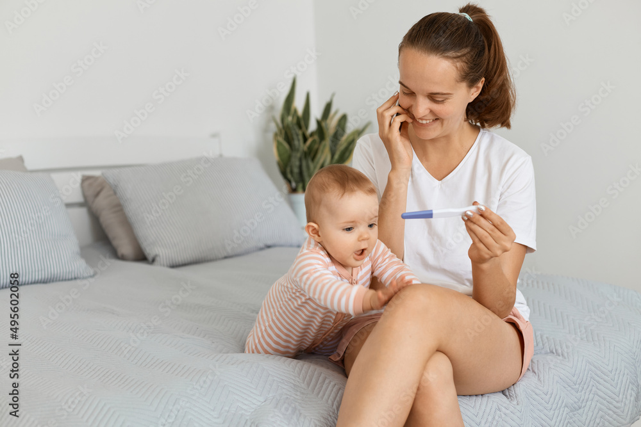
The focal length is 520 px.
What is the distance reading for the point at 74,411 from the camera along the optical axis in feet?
3.03

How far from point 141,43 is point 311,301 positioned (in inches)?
80.0

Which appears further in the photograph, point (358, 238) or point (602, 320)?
point (602, 320)

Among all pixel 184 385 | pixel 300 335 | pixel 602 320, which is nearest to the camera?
pixel 184 385

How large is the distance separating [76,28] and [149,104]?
467mm

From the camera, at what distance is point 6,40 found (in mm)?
2189

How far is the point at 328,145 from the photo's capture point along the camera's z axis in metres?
2.95

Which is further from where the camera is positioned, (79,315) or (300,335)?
(79,315)

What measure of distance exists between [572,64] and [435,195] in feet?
4.26

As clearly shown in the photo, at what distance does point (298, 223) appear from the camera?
2.59m

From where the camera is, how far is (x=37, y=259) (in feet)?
5.98

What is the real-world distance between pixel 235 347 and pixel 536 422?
0.71 meters

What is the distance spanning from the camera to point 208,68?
9.54 feet

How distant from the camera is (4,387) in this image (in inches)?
41.4

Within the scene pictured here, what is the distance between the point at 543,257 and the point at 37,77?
8.00 ft

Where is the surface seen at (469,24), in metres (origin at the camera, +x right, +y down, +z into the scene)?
(0.37, -0.46, 1.29)

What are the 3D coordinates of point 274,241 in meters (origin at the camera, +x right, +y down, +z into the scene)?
(-0.21, 0.13, 2.42)

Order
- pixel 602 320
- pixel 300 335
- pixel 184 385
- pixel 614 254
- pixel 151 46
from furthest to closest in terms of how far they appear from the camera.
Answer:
pixel 151 46 > pixel 614 254 > pixel 602 320 > pixel 300 335 > pixel 184 385

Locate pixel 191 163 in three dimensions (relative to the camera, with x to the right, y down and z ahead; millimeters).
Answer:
(-591, -229, 2393)

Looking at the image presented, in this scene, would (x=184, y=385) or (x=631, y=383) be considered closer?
(x=184, y=385)

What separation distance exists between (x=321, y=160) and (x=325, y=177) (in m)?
1.83

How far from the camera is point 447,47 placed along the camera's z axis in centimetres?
123

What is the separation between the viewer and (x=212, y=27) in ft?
9.55
